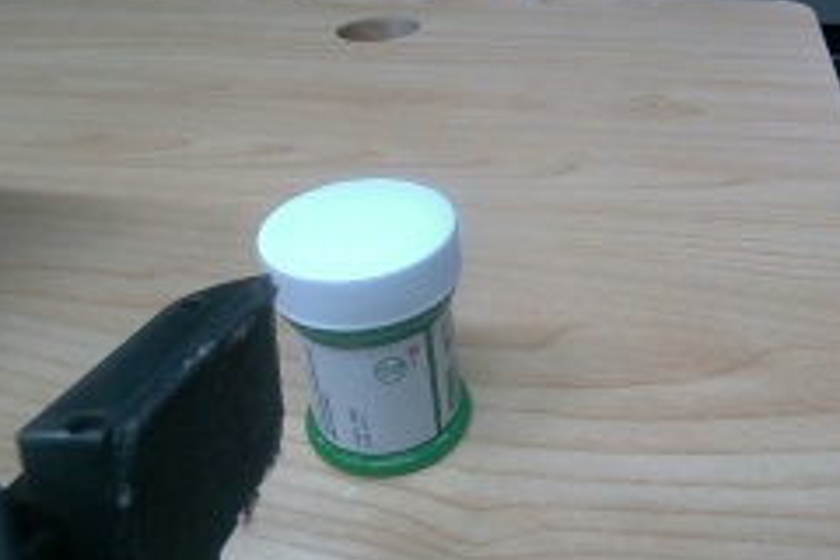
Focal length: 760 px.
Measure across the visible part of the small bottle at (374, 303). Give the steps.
Physical size ≈ 6.5 cm
Edges: (341, 182), (421, 468)
Apparent size = √((421 - 341)² + (468 - 182)²) = 297 px
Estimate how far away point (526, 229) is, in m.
0.250
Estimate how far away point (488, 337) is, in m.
0.204
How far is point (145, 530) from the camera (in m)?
0.067
